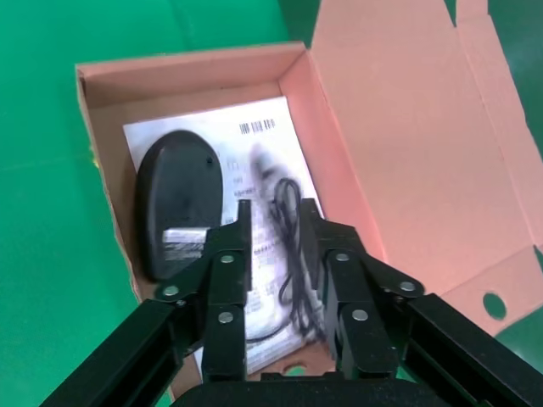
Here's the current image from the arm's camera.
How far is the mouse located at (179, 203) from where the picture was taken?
10.1 inches

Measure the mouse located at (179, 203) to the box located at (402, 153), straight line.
7.0 inches

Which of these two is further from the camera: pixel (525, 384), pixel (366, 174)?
pixel (366, 174)

